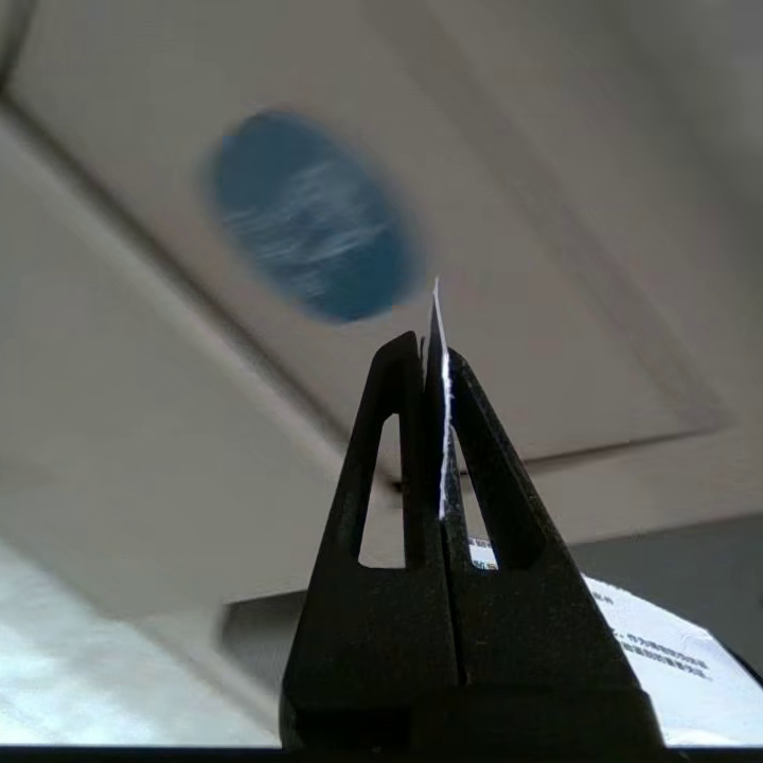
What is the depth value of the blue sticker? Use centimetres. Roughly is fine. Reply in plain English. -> 29 centimeters, roughly.
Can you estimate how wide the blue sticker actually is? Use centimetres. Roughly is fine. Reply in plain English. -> Just about 10 centimeters.
